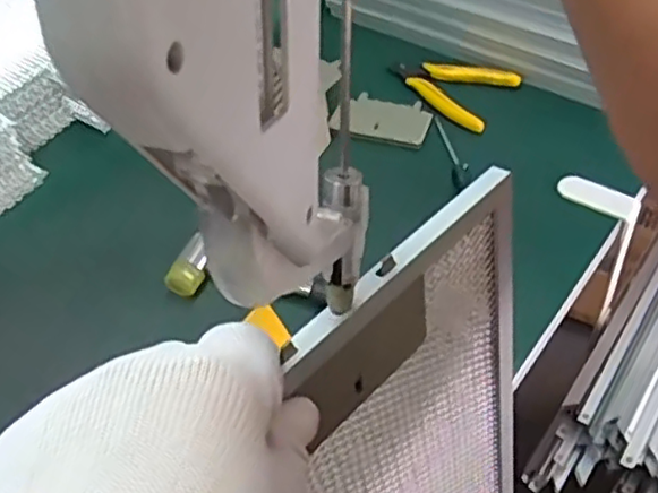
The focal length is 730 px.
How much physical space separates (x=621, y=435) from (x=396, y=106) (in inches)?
13.14

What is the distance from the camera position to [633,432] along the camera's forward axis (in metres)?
0.558

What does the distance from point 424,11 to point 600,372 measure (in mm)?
366

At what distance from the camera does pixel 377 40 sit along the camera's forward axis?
75.2cm

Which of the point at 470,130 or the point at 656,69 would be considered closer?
the point at 656,69

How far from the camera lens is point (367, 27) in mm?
756

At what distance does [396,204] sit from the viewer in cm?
61.5

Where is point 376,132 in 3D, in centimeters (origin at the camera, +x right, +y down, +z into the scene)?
(4.2, -9.9, 63.6)

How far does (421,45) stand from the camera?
2.378ft

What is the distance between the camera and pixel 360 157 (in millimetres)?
630

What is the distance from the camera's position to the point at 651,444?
57.0 cm

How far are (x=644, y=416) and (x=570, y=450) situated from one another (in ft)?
0.261

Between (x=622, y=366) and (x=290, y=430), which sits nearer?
(x=290, y=430)

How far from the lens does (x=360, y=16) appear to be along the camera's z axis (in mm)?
763

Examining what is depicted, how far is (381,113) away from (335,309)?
0.424m

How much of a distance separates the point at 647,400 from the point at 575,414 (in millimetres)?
77

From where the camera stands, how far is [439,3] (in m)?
0.672

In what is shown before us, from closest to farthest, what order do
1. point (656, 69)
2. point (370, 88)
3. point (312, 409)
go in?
point (656, 69) → point (312, 409) → point (370, 88)

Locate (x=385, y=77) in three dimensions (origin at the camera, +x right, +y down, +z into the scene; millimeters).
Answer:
(54, -161, 694)

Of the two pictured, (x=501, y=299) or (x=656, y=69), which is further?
(x=501, y=299)

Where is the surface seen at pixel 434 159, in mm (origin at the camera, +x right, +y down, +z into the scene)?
(88, -72, 607)

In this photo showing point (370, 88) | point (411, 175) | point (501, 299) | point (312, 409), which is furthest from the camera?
point (370, 88)

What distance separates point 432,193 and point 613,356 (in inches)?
7.69
